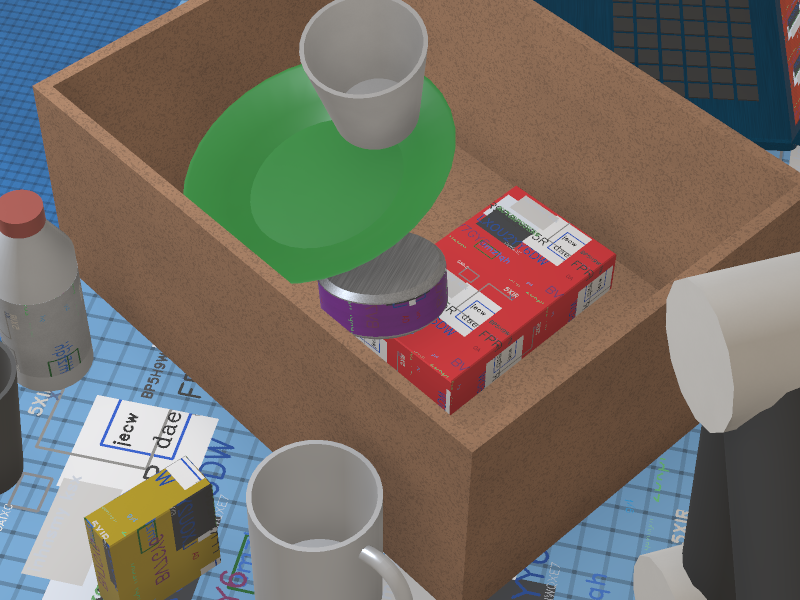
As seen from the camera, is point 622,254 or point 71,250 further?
point 622,254

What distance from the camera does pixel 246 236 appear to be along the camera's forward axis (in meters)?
1.19

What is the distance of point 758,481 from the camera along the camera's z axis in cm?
73.7

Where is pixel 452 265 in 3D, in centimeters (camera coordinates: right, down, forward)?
(3.6, -2.4, 121.0)

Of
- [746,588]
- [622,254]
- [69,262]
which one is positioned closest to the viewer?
[746,588]

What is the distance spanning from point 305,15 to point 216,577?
1.390 ft

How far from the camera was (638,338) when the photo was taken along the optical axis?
3.329ft

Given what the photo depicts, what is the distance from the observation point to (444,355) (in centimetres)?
115.6

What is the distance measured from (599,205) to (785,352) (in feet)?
1.73

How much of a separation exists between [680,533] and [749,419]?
0.39m

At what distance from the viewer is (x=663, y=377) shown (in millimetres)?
1078

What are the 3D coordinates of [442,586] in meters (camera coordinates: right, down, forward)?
(0.026, 0.172, 1.061)

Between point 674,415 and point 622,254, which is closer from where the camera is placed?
point 674,415

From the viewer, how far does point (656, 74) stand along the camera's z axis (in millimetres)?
1386

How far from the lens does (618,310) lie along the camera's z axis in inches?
48.56

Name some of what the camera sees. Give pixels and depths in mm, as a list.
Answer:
- plate (316, 179): 1203 mm
- can (389, 291): 1126 mm

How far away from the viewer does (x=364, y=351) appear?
3.240 ft

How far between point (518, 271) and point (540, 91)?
0.13 m
